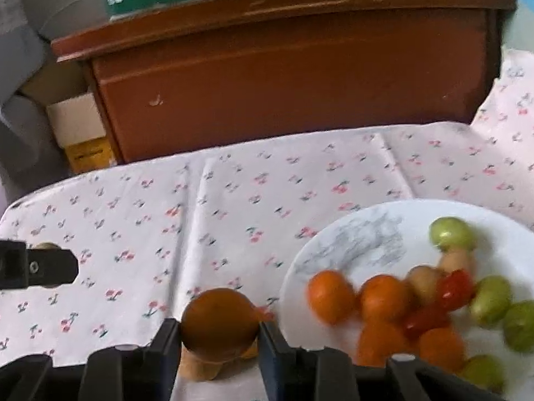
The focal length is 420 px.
Query: Can the hand, opened 48 millimetres, get around the orange @ column 330, row 293? (Y/N)
Result: Y
Query: How about the brown fruit @ column 217, row 328, does it exceed 40 millimetres across? (Y/N)
Result: N
Query: What is the Euclidean distance between the brown fruit @ column 217, row 328 and the cherry tomato @ column 454, row 288?
Result: Approximately 156 millimetres.
Query: Find which of the cherry tomato @ column 454, row 288 and the brown fruit @ column 217, row 328 lies farther from the camera.
Result: I'd go with the cherry tomato.
Query: closer to camera: the orange @ column 330, row 293 or the white plate @ column 386, row 237?
Result: Should be the orange.
